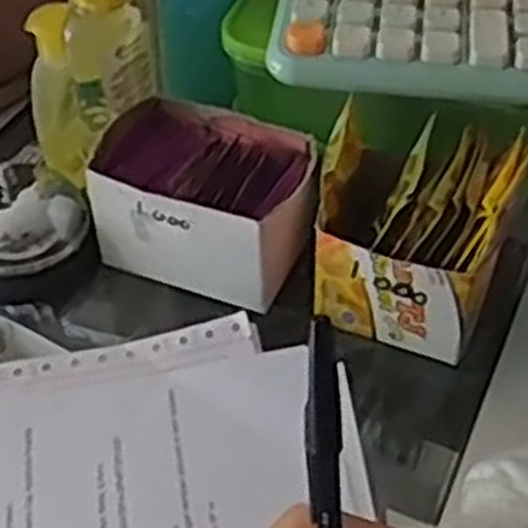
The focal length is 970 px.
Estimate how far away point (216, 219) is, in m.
0.446
